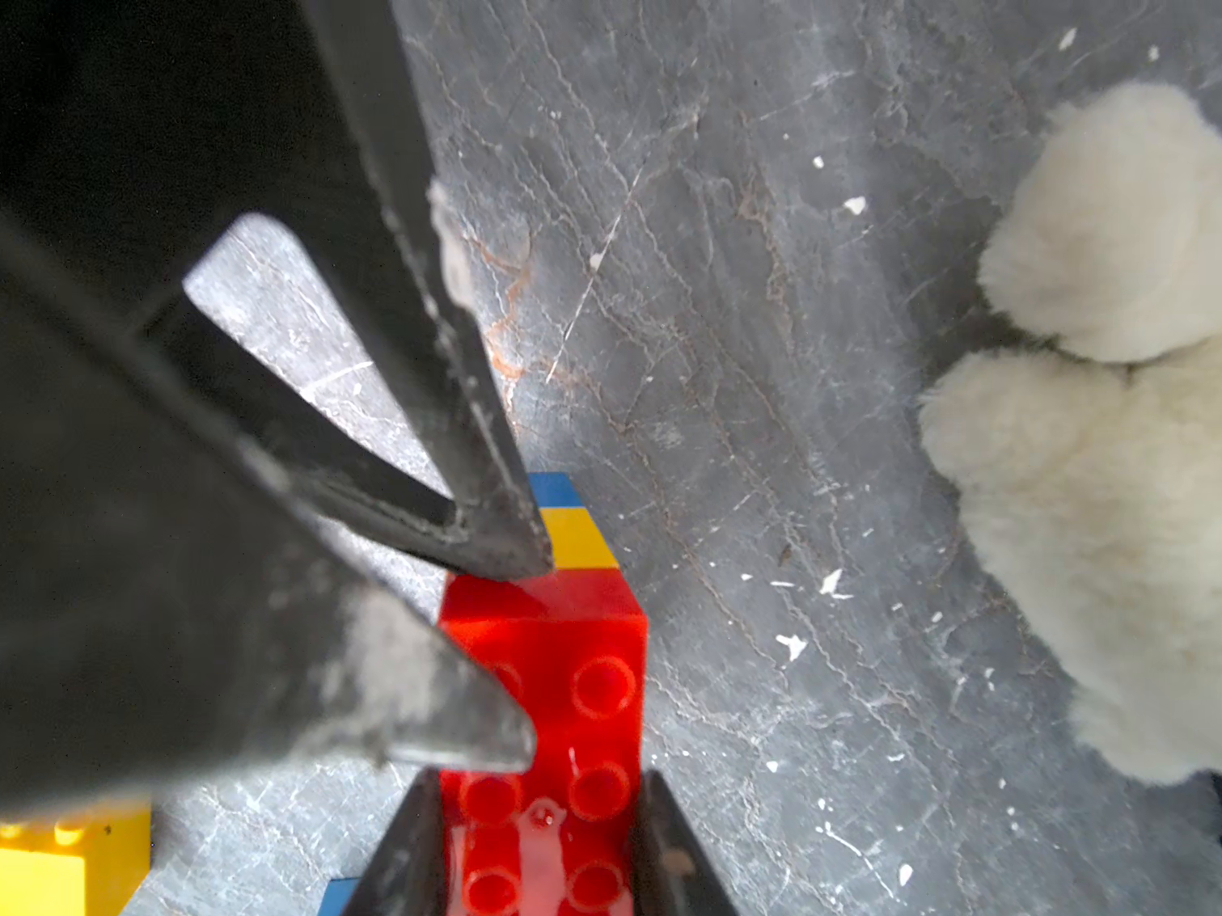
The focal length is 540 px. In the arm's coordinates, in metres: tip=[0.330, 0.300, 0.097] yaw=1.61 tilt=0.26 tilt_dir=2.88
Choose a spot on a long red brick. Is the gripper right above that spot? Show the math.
Long red brick: pixel (549, 672)
Going straight down, the gripper lands at: (551, 796)
Error right in the image ~ -0.001 m
Error up in the image ~ 0.029 m
Image right, in the arm's axes = (cos(yaw), sin(yaw)) = (cos(1.61), sin(1.61)) = (-0.039, 0.999)
Image up, in the arm's axes = (-sin(yaw), cos(yaw)) = (-0.999, -0.039)
Move = error right * image right + error up * image up = -0.001 * (-0.039, 0.999) + 0.029 * (-0.999, -0.039) = (-0.029, -0.002) m
Goal = tip + move = (0.330, 0.300) + (-0.029, -0.002) = (0.301, 0.298) m
Distance to move = sqrt((-0.029)**2 + (-0.002)**2) = 0.029 m
Lined up (within 0.02 m)? 0.029 >= 0.02, so no
